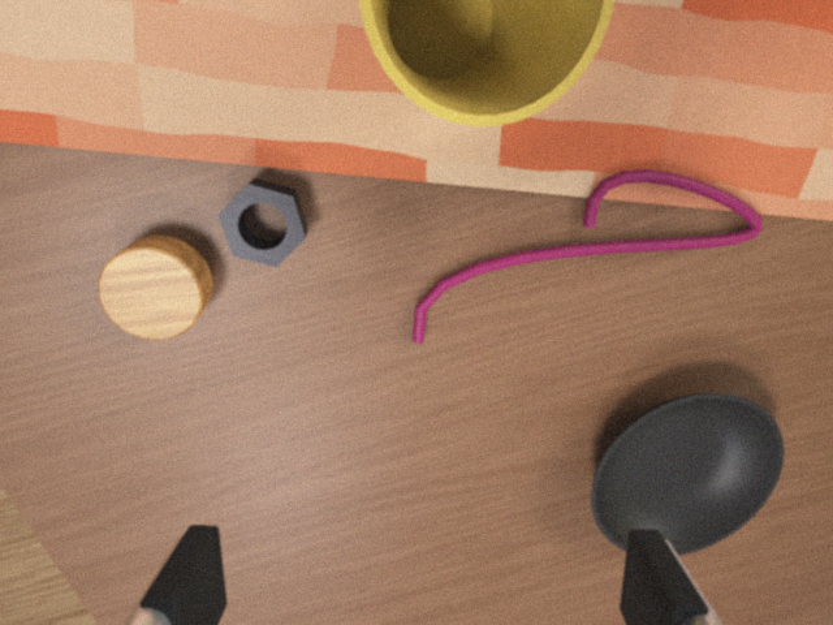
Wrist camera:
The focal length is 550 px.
gripper-frame offset to the cup? In metres, please.
0.025 to the right, 0.136 up, 0.137 forward
Determine the left-right offset of the nut from the fingertips. In metres, please.
0.076 to the left
What translation, sideways and vertical only, points the jaws at the cylinder? In metres, please.
0.114 to the left, 0.041 up
left or right of the jaws: the bowl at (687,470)
right
